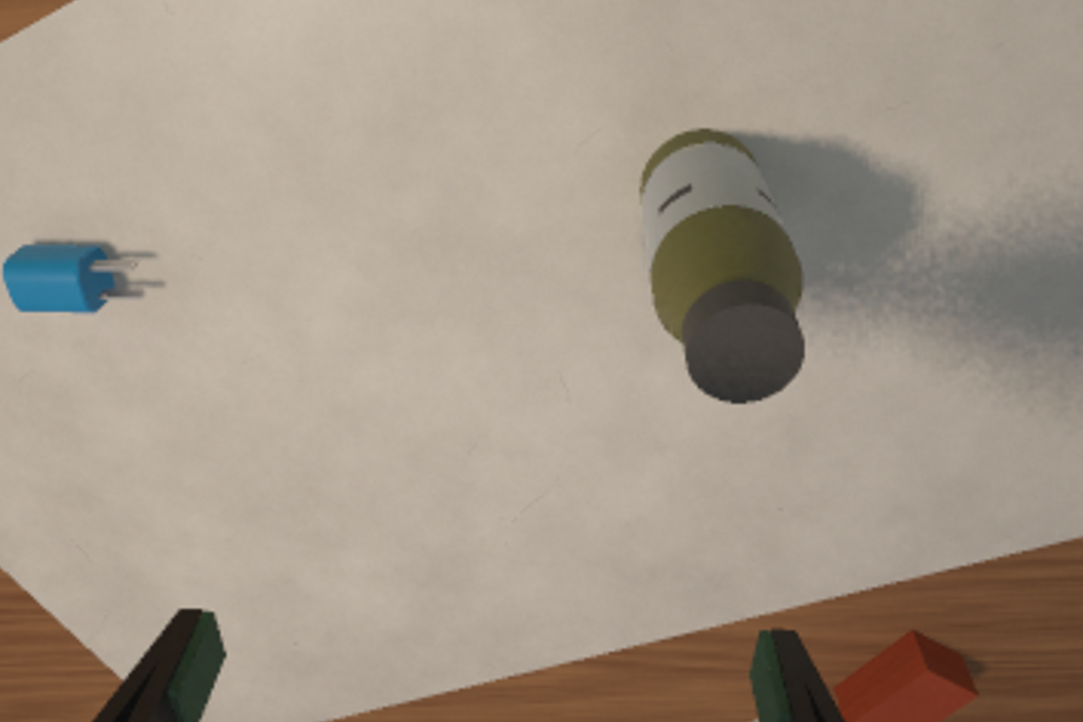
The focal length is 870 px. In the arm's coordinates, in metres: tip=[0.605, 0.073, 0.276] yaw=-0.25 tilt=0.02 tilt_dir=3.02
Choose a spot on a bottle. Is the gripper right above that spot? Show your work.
Bottle: at (723, 267)
Spot straight below the gripper: (541, 193)
Error right in the picture ≈ 0.053 m
Error up in the picture ≈ 0.020 m (as if seen from straight overhead; perspective puts the point's pixel below the landing spot)
Picture right, in the arm's axes = (cos(yaw), sin(yaw)) = (cos(-0.25), sin(-0.25)) = (0.969, -0.247)
Picture up, in the arm's axes = (-sin(yaw), cos(yaw)) = (0.247, 0.969)
Move = error right × picture right + error up × picture up = 0.053 × (0.969, -0.247) + 0.020 × (0.247, 0.969) = (0.056, 0.006) m
Goal = tip + move = (0.605, 0.073) + (0.056, 0.006) = (0.661, 0.079) m
Distance to move = √(0.056² + 0.006²) = 0.056 m
Lined up (within 0.02 m)? 0.056 ≥ 0.02, so no
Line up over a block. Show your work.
Block: at (904, 689)
Spot straight below the gripper: (541, 193)
Error right in the picture ≈ 0.186 m
Error up in the picture ≈ -0.244 m
Picture right, in the arm's axes = (cos(yaw), sin(yaw)) = (cos(-0.25), sin(-0.25)) = (0.969, -0.247)
Picture up, in the arm's axes = (-sin(yaw), cos(yaw)) = (0.247, 0.969)
Move = error right × picture right + error up × picture up = 0.186 × (0.969, -0.247) + (-0.244) × (0.247, 0.969) = (0.120, -0.282) m
Goal = tip + move = (0.605, 0.073) + (0.120, -0.282) = (0.725, -0.209) m
Distance to move = √(0.120² + (-0.282)²) = 0.306 m
Lined up to begin with (within 0.02 m)? 0.306 ≥ 0.02, so no
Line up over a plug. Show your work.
Plug: at (65, 279)
Spot straight below the gripper: (541, 193)
Error right in the picture ≈ -0.178 m
Error up in the picture ≈ -0.030 m
Picture right, in the arm's axes = (cos(yaw), sin(yaw)) = (cos(-0.25), sin(-0.25)) = (0.969, -0.247)
Picture up, in the arm's axes = (-sin(yaw), cos(yaw)) = (0.247, 0.969)
Move = error right × picture right + error up × picture up = -0.178 × (0.969, -0.247) + (-0.030) × (0.247, 0.969) = (-0.180, 0.015) m
Goal = tip + move = (0.605, 0.073) + (-0.180, 0.015) = (0.425, 0.088) m
Distance to move = √((-0.180)² + 0.015²) = 0.181 m
Lined up to begin with (within 0.02 m)? 0.181 ≥ 0.02, so no
